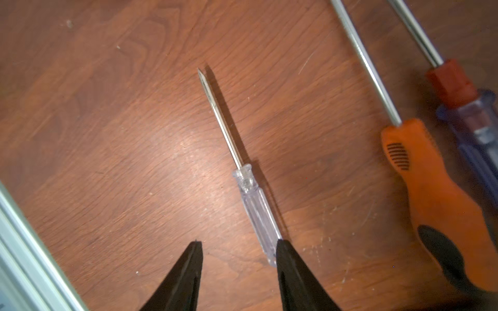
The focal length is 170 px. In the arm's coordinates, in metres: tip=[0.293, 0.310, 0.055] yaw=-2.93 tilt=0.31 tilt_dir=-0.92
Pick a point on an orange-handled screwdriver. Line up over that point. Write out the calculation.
Orange-handled screwdriver: at (448, 224)
Going straight down, the gripper lands at: (250, 218)
Gap right in the picture ≈ 0.105 m
Gap up in the picture ≈ 0.017 m, ignoring height (the point only appears below the landing spot because of the viewpoint)
Picture right, in the arm's axes = (cos(yaw), sin(yaw)) = (cos(-2.93), sin(-2.93)) = (-0.978, -0.210)
Picture up, in the arm's axes = (-sin(yaw), cos(yaw)) = (0.210, -0.978)
Move = gap right × picture right + gap up × picture up = 0.105 × (-0.978, -0.210) + 0.017 × (0.210, -0.978) = (-0.099, -0.039) m
New position = tip + move = (0.293, 0.310) + (-0.099, -0.039) = (0.194, 0.271) m
Length of the move = √((-0.099)² + (-0.039)²) = 0.106 m
Already lined up (within 0.02 m)? 0.106 ≥ 0.02, so no
